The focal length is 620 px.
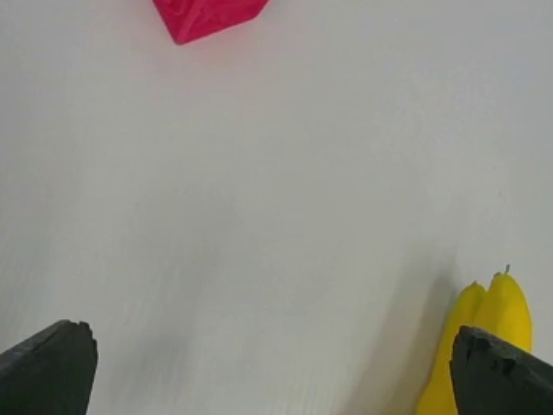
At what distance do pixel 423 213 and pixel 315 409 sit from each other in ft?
0.436

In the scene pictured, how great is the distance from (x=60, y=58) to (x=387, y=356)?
0.232 metres

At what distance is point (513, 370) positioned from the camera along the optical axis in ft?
0.354

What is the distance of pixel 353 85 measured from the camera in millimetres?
367

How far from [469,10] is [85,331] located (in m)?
0.356

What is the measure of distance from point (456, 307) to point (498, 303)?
32 millimetres

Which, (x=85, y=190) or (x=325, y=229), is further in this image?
(x=325, y=229)

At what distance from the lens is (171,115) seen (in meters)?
0.322

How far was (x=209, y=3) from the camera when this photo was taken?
0.299 metres

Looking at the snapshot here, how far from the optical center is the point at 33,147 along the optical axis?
0.294 m

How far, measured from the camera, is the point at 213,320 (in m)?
0.309

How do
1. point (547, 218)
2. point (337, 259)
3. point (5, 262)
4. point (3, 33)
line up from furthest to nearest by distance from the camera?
point (547, 218) → point (337, 259) → point (3, 33) → point (5, 262)

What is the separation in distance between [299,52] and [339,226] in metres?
0.101

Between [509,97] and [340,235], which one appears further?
[509,97]

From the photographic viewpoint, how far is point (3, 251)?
28.0 centimetres

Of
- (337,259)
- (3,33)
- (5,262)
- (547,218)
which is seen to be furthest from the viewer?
(547,218)

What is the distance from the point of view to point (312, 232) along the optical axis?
33.9 centimetres

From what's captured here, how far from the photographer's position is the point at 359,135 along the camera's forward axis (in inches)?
14.23

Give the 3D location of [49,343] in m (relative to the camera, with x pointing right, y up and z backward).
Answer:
(-0.046, -0.028, -0.123)

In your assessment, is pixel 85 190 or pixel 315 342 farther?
pixel 315 342

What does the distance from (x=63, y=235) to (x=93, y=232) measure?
0.014 metres

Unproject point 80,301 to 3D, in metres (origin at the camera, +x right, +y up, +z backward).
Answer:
(-0.092, -0.044, -0.287)

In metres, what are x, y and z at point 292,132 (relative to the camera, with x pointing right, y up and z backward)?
(0.009, 0.041, -0.346)
